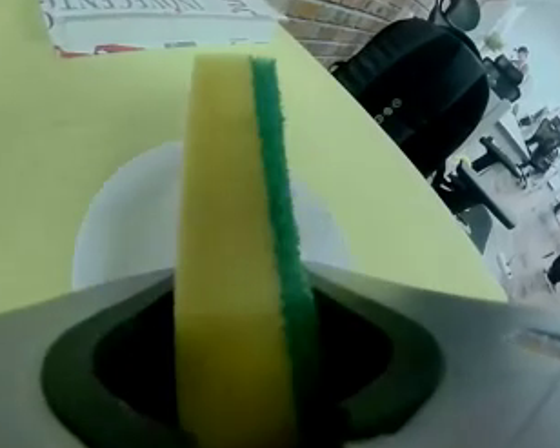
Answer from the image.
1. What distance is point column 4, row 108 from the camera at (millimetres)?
100 mm
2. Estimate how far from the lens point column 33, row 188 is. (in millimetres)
103 mm
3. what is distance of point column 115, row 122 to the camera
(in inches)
6 in
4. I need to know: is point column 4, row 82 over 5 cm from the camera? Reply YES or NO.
YES
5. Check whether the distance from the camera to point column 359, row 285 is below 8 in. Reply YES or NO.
YES
